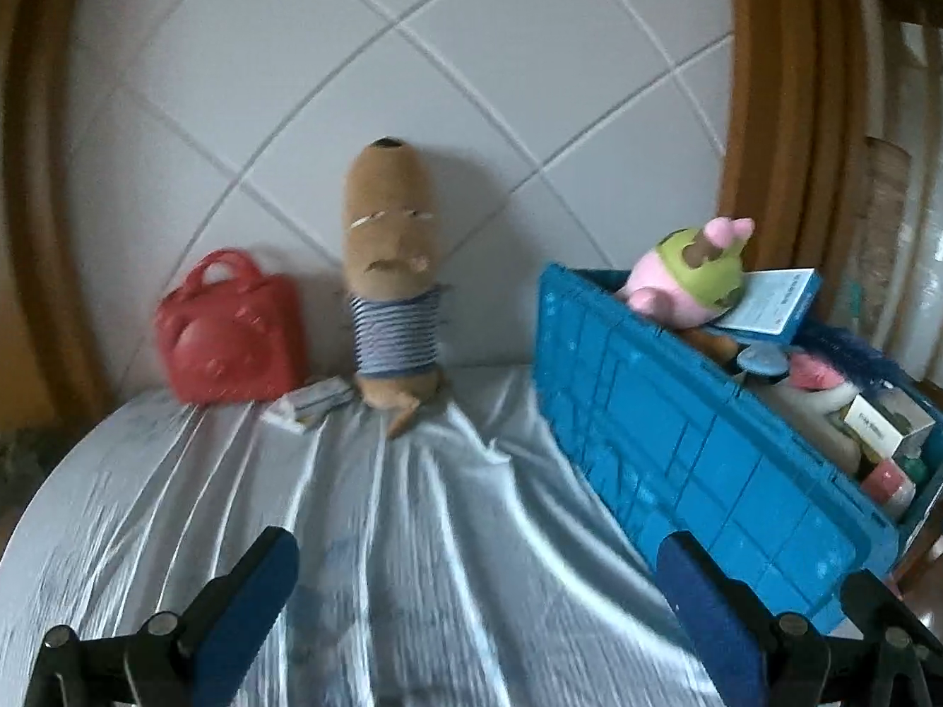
Is the 9 cm finger gap too small to fit the tan plush?
(A) No (B) Yes
Answer: (B)
Direction check: does moving the tan plush to the blue crate seen at <673, 443> mean going left or right in the image?
(A) left (B) right
Answer: (B)
Someone wants to drag the striped-shirt plush toy to the blue crate seen at <673, 443>. Do they drag it right or left in the picture?
(A) right (B) left
Answer: (A)
Given a 20 cm finger opening, is the striped-shirt plush toy too wide?
(A) Yes (B) No
Answer: (B)
Camera-relative depth: does the tan plush move closer or farther to get to the blue crate seen at <673, 443>?
(A) closer (B) farther
Answer: (A)
Against the striped-shirt plush toy, is the blue crate seen at <673, 443> nearer to or farther from the camera? Choose closer or farther.
(A) farther (B) closer
Answer: (B)
In the image, is the tan plush up or down from the blue crate seen at <673, 443>?
(A) up (B) down
Answer: (A)
